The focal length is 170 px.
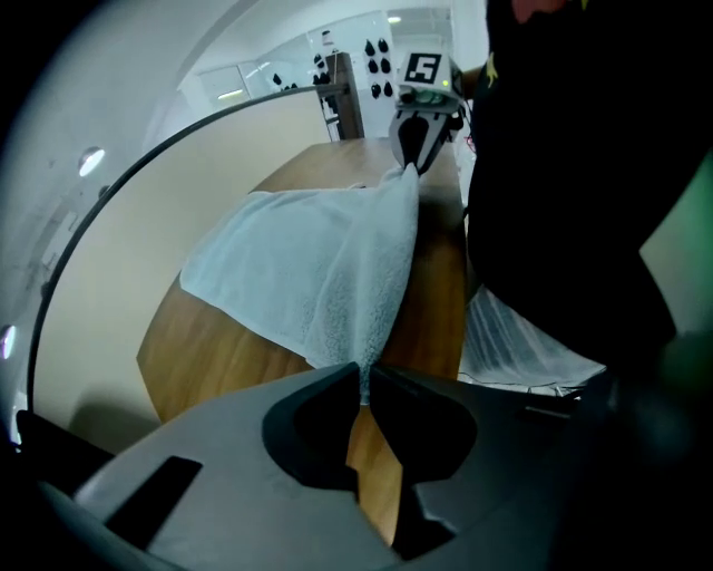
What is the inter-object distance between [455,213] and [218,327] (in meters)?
0.396

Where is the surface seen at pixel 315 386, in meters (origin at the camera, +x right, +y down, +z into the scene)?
(-0.020, 0.047, 0.068)

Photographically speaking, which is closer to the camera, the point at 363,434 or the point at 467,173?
the point at 363,434

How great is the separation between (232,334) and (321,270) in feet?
0.496

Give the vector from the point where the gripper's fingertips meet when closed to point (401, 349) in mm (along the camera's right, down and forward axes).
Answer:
(31, 9, 40)

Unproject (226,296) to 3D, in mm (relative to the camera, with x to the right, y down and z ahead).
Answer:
(-209, 19, 222)

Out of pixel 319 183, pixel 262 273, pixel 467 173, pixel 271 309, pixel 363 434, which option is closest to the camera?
pixel 363 434

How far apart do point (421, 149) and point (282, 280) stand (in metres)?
0.280

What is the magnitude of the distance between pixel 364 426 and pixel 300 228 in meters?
0.285

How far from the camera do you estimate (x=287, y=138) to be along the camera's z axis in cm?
50.5

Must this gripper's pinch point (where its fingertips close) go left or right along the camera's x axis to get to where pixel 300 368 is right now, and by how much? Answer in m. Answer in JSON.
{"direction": "left", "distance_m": 0.069}

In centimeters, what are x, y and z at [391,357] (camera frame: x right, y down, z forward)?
(2.9, 6.9, 14.8)

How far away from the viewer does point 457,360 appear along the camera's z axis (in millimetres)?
133

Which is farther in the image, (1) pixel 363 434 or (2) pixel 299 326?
(2) pixel 299 326

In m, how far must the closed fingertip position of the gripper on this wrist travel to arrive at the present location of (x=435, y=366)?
0.068

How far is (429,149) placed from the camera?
0.199m

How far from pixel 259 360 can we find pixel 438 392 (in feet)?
0.618

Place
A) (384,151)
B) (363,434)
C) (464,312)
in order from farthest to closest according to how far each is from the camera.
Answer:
(384,151), (464,312), (363,434)

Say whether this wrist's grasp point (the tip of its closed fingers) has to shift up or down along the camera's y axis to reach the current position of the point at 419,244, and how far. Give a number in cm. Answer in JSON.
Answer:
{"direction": "up", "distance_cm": 10.5}

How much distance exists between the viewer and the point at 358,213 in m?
0.255

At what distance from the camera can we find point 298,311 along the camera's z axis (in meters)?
0.187

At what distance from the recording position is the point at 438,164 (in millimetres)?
326

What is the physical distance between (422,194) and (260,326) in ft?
1.074

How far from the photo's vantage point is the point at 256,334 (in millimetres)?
183

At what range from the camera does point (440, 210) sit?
23.9 centimetres

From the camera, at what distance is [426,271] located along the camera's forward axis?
0.188 m

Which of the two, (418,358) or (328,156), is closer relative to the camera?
(418,358)
